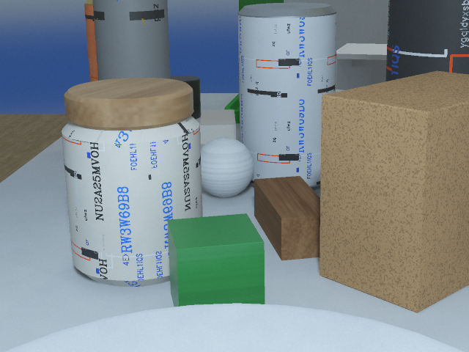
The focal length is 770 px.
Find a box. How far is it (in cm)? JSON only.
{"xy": [397, 188], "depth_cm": 34.4}
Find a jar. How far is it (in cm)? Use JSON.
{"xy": [129, 175], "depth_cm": 36.2}
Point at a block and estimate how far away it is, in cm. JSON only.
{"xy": [289, 215], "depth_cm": 40.9}
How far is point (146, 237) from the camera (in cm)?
37.2
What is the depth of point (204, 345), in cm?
29.7
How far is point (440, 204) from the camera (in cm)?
34.5
